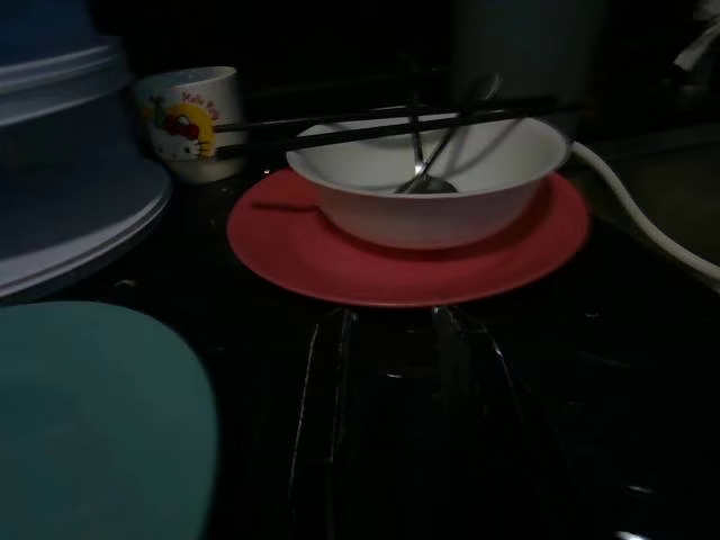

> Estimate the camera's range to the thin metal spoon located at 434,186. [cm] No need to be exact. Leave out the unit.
29
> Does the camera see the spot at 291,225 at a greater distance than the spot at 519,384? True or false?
true
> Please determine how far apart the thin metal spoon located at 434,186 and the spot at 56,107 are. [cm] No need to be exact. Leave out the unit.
22
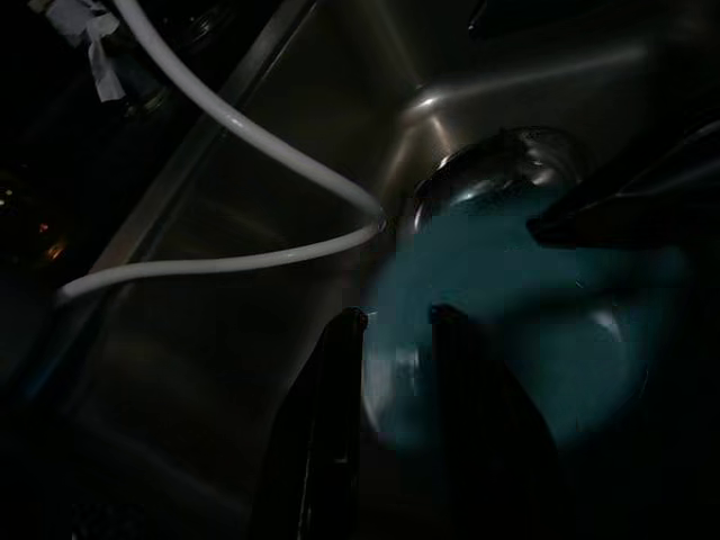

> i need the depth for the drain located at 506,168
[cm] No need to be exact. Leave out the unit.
38
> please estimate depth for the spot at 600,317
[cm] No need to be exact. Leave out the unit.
16
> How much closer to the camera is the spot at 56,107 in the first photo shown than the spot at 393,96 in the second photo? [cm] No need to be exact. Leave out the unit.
26
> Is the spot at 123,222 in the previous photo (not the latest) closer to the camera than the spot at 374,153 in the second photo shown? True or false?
true
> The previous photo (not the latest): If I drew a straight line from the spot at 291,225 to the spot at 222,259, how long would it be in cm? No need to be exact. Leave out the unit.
5
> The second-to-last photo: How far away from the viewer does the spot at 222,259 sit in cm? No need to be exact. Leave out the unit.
28
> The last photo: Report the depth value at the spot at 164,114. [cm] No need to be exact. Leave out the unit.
39
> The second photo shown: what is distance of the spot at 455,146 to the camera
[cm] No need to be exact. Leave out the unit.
50
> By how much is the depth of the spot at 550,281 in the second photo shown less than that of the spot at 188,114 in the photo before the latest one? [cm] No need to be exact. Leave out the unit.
20
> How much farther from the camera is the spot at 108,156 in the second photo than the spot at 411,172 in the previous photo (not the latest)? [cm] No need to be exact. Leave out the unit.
9
